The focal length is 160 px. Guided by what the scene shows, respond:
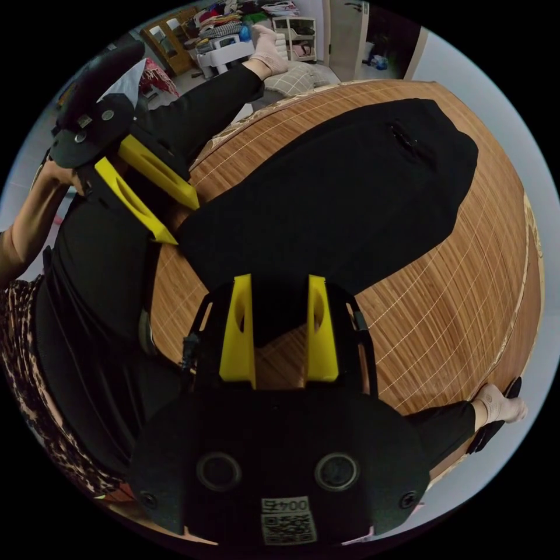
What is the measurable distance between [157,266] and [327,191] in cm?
30.7

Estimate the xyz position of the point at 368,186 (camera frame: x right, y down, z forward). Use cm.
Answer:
(11.0, -12.5, 16.8)

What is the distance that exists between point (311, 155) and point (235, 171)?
0.130 meters

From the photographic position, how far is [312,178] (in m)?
0.178

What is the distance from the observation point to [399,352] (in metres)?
0.211

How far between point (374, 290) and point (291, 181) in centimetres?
18.5

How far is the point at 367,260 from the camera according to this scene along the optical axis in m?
0.192

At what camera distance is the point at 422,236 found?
17.9 centimetres

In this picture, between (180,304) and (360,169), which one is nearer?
(360,169)

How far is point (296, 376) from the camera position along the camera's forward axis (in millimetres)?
227

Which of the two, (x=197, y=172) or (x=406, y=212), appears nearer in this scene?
(x=406, y=212)

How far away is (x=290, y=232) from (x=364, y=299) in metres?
0.138

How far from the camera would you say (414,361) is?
0.679 feet

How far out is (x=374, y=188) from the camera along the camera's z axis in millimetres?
167

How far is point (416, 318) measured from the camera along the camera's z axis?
0.206 meters

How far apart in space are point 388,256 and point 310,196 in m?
0.128

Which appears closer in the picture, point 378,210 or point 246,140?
point 378,210

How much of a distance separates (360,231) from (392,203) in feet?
0.211

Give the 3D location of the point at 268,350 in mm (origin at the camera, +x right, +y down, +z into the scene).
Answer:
(-21, 96, 232)

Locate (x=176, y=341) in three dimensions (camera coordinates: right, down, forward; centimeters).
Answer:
(-19.7, 10.4, 25.9)

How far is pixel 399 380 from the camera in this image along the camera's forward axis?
0.692ft
